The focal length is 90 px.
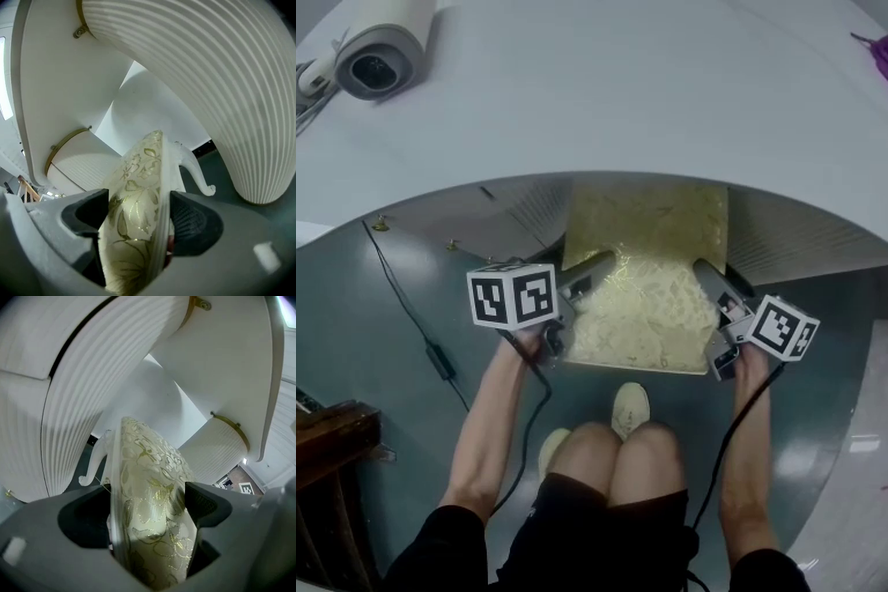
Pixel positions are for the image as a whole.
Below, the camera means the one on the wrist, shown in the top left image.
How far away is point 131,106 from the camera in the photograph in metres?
0.479

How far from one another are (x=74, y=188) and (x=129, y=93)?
54.0 cm

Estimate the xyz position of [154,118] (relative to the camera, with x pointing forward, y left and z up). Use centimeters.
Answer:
(49.1, -3.7, 17.2)

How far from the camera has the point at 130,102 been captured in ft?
1.530

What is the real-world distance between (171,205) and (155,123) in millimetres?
474

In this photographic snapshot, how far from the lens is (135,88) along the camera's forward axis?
41.8 centimetres

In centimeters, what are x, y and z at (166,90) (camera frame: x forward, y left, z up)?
(39.0, -9.9, 29.0)

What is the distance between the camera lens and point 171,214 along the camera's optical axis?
0.075m

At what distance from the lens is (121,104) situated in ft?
1.579

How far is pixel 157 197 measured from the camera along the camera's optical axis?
7.6 cm

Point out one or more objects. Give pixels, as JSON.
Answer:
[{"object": "cushion", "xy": [139, 172]}, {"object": "curled white stool leg", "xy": [199, 172]}]

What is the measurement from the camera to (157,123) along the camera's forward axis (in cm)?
50.5

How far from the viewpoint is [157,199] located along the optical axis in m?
0.075

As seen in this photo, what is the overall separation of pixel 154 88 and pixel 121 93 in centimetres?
19.1
